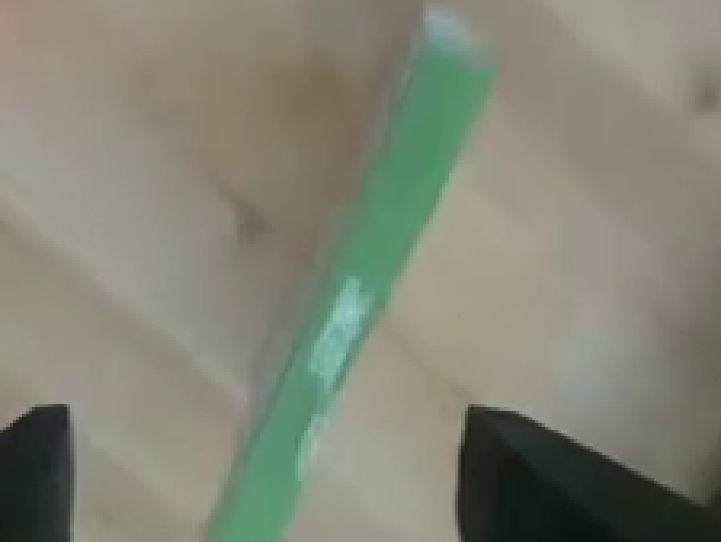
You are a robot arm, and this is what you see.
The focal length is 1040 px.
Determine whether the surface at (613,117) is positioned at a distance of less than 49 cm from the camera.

yep

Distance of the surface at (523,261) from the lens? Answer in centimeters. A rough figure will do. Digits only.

29

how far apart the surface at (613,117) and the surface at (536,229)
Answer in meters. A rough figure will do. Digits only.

0.03

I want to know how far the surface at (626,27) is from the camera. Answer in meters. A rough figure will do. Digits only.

0.27

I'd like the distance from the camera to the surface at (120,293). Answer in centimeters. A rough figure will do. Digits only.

30

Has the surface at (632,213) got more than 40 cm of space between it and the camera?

nope

